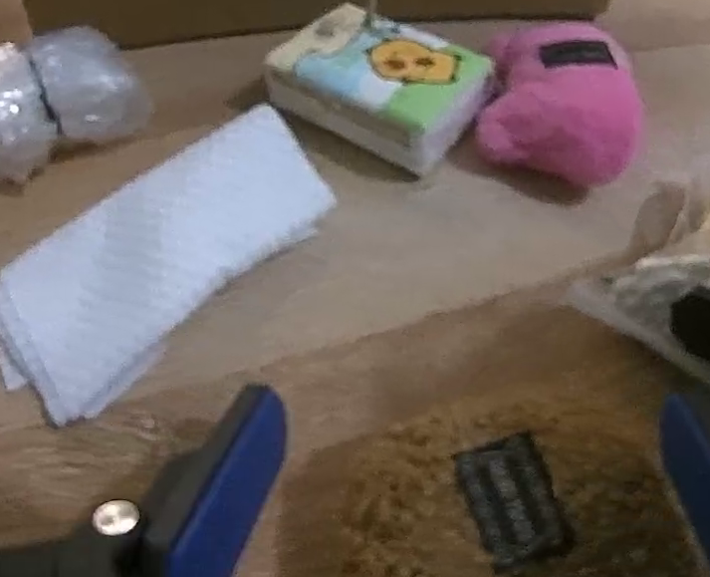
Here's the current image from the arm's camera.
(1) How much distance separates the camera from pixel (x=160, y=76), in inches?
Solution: 8.6 in
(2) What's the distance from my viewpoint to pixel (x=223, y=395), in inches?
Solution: 5.9 in
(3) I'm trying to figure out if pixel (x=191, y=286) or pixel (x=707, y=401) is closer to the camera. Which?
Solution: pixel (x=707, y=401)
